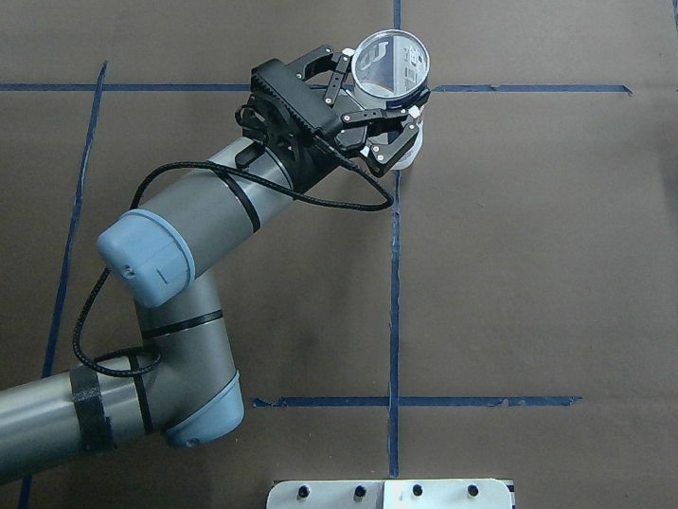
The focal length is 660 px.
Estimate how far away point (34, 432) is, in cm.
53.9
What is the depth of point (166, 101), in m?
0.890
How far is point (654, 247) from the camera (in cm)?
82.5
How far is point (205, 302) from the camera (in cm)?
61.8
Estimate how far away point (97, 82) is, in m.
0.895
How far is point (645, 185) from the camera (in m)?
0.853
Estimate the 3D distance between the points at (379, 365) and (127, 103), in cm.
48.1
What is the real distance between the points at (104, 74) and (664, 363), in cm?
80.4
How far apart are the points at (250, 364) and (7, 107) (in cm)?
48.4
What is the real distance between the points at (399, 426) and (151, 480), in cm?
27.5
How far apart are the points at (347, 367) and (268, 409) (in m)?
0.099
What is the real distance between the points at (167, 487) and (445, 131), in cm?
52.7
